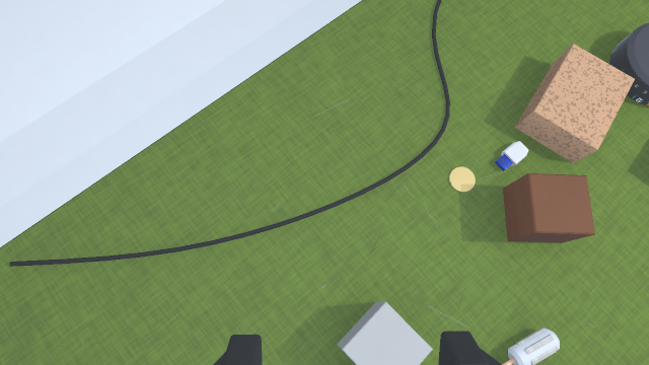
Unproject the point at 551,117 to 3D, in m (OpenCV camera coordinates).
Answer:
(0.212, -0.061, 0.408)

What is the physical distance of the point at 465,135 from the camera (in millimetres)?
442

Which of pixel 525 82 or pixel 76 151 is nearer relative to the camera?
pixel 525 82

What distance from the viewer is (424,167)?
0.430 metres

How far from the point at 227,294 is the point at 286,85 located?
21.3 cm

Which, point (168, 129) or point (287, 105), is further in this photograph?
point (168, 129)

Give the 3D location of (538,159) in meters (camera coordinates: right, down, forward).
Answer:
(0.216, -0.023, 0.438)

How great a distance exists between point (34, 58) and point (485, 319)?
4.151ft

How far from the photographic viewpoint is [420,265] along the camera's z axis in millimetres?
403

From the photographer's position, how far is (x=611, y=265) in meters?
0.412

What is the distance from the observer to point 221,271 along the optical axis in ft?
1.289

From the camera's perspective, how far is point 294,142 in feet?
1.412

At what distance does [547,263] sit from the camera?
0.410 meters

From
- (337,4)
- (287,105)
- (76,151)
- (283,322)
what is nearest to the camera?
(283,322)

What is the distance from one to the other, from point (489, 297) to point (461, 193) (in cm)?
10.0

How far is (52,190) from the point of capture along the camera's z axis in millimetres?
1055

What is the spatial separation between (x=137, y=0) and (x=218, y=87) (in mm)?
356
